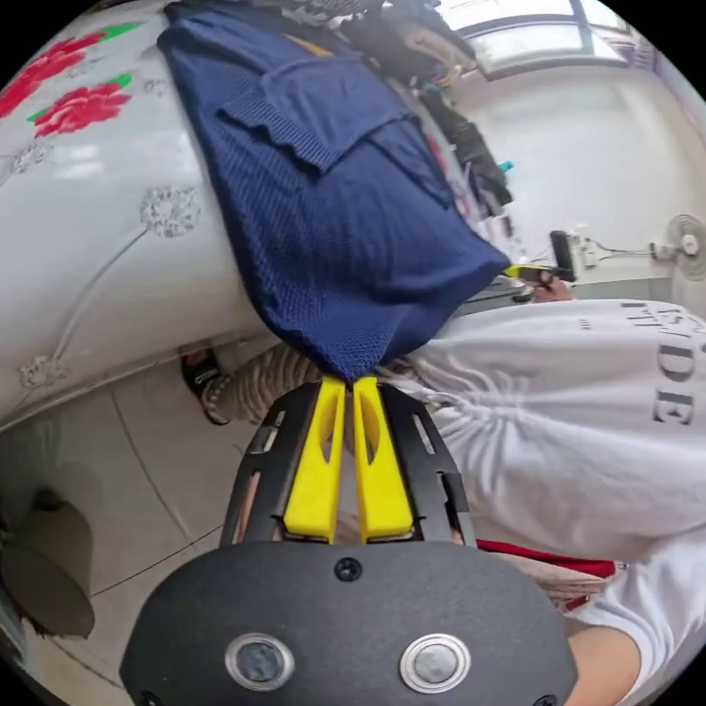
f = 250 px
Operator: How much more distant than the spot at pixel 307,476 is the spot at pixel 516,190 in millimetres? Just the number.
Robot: 1397
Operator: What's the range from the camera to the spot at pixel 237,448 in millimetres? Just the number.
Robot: 740
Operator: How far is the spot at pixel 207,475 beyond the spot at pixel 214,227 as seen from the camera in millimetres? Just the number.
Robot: 540
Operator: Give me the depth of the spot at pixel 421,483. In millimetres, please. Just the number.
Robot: 67
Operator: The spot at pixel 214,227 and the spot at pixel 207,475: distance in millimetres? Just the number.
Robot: 809
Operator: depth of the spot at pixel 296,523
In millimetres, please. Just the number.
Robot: 56
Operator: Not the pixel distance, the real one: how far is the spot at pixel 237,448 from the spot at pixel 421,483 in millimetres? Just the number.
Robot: 834
